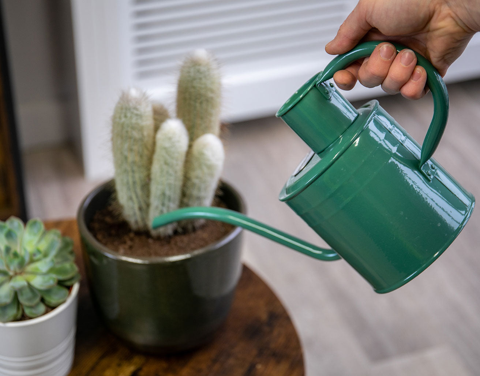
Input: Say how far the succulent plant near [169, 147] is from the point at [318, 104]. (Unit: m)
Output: 0.174 meters
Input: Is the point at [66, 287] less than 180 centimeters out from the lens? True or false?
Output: true
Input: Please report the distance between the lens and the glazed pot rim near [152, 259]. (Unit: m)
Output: 0.705 meters
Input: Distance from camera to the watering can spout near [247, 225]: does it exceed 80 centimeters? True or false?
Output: false
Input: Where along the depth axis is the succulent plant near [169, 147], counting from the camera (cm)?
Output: 72.3 centimeters
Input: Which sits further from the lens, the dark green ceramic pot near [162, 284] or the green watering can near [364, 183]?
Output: the dark green ceramic pot
